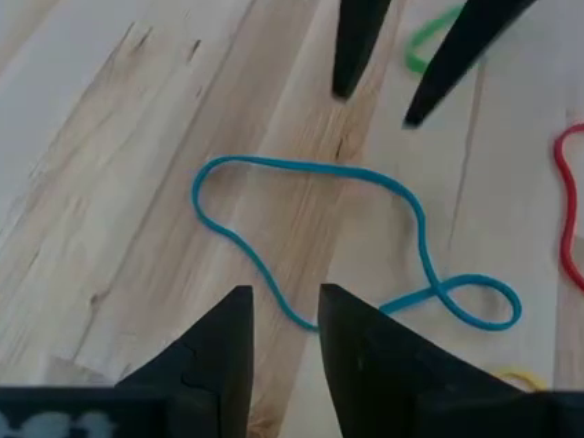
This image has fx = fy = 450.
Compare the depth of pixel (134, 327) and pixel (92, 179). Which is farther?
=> pixel (92, 179)
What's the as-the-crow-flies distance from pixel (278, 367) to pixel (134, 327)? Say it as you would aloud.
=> five centimetres
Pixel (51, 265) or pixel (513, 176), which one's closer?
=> pixel (51, 265)
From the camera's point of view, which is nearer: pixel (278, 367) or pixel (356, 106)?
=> pixel (278, 367)
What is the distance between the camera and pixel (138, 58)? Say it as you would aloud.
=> twenty-one centimetres
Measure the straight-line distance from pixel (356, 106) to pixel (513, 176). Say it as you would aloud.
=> eight centimetres
